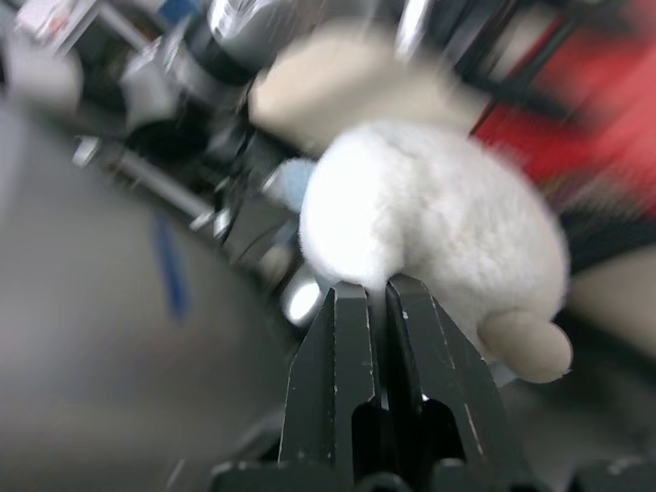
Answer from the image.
Between pixel (404, 313) and pixel (500, 345), which is nearer the lens?
Pixel (404, 313)

Is pixel (362, 331) at a shallower depth than pixel (205, 68)? Yes or no?
Yes

depth of pixel (500, 324)
[cm] Round it. Say it as you would aloud.
Ten centimetres

What's the z-distance of pixel (438, 199) from the camera, in cm? Round it. Say it as you would aloud.
Ten centimetres

Could you check if pixel (407, 214) is closer to the camera than 16 centimetres? Yes or no?
Yes

